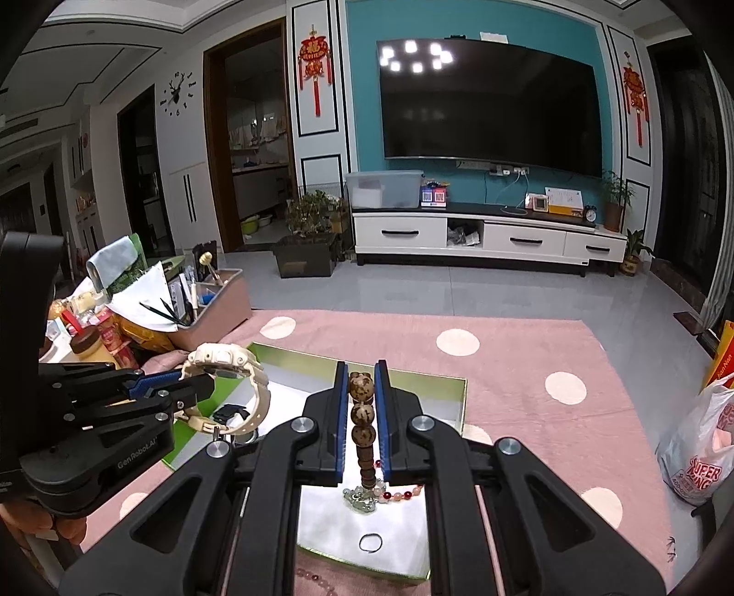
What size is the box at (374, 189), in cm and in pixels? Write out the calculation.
Real span ≈ 46.0 cm
Edges: (347, 190), (420, 189)
Span in pixels = sqrt((420 - 347)^2 + (190 - 189)^2) = 73 px
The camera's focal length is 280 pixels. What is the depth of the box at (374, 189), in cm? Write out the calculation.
Depth = focal length * real span / span in pixels = 280 * 46.0 / 73 = 176.4 cm
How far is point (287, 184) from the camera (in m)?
3.694
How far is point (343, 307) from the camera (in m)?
1.494
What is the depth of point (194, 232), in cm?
254.6
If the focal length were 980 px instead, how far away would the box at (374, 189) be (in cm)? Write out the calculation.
Depth = focal length * real span / span in pixels = 980 * 46.0 / 73 = 617.5 cm
